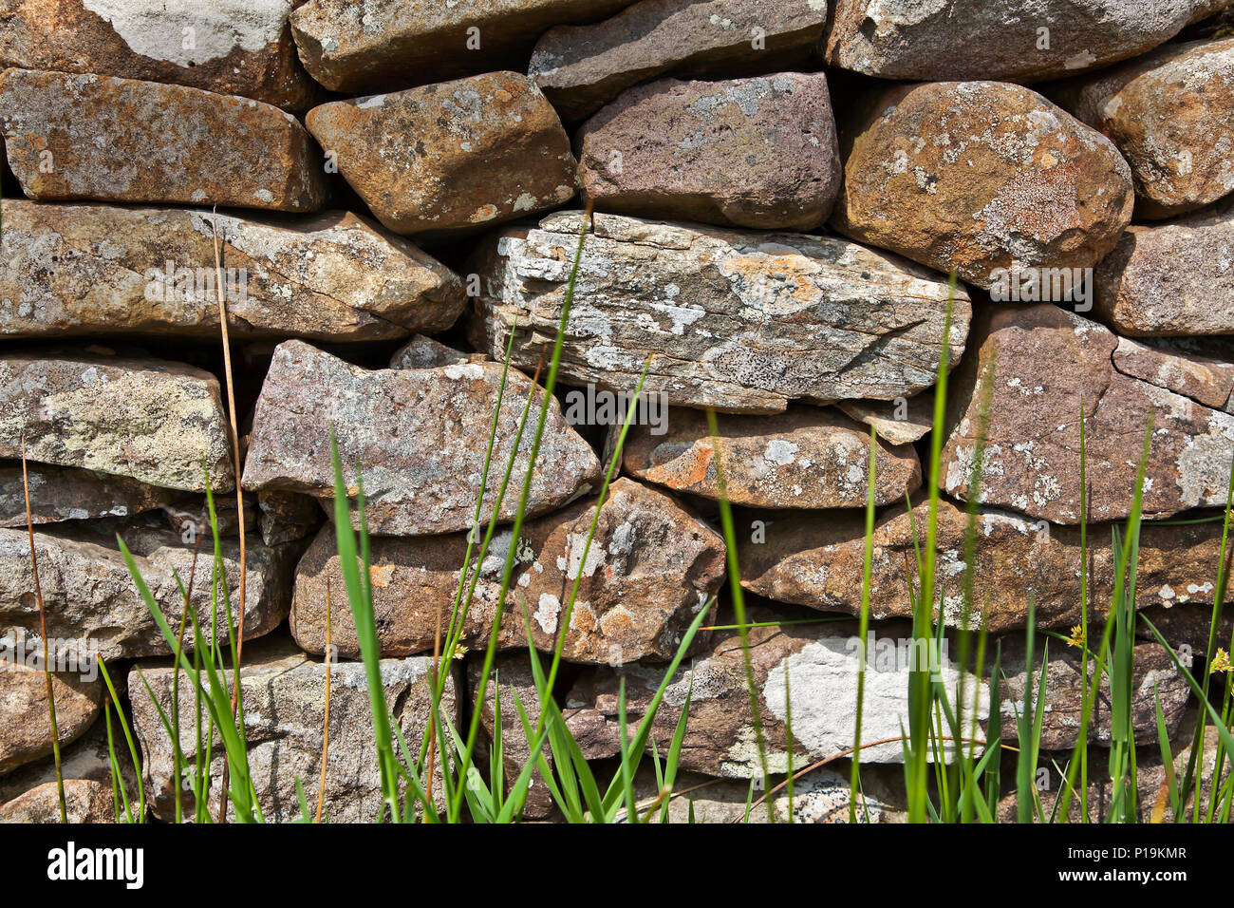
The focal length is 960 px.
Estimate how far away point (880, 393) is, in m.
0.84
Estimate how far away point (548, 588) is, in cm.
84.5
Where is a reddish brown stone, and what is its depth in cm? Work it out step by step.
Position in the image: (452, 152)
Endpoints: (324, 147), (572, 157)
Size in the image = sqrt((572 - 324)^2 + (157 - 147)^2) = 248 px
Actual size: about 20.8 cm
Distance from the camera = focal length * actual size / size in the image = 960 * 20.8 / 248 = 80.5 cm
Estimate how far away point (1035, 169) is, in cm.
79.4
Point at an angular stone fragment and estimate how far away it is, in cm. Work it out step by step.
Position in the image: (717, 312)
Endpoints: (484, 291), (965, 335)
Size in the image = sqrt((965 - 484)^2 + (335 - 291)^2) = 483 px
Actual size: about 41.5 cm
Distance from the camera = focal length * actual size / size in the image = 960 * 41.5 / 483 = 82.5 cm
